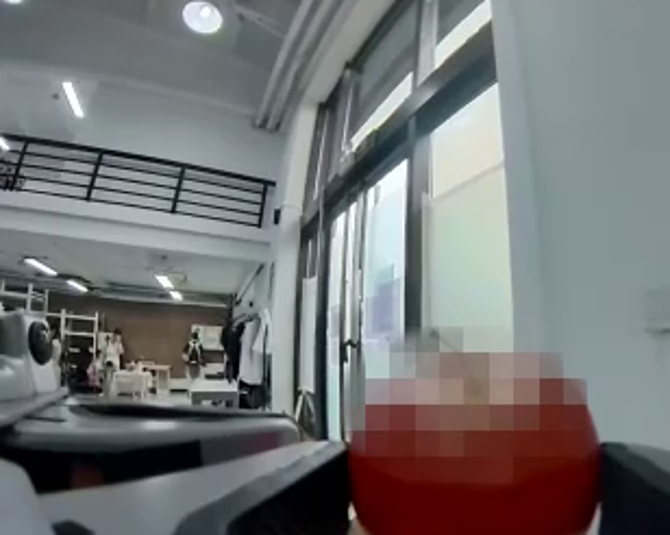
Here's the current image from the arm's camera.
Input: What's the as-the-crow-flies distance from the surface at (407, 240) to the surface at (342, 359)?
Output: About 1.06 metres.
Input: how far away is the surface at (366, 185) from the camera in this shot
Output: About 2.56 metres.
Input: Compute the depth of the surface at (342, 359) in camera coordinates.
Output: About 2.37 metres.
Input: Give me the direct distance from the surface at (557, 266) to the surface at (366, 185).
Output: About 2.07 metres.
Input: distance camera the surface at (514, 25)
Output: About 0.84 metres.
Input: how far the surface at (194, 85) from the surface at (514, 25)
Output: About 5.41 metres.
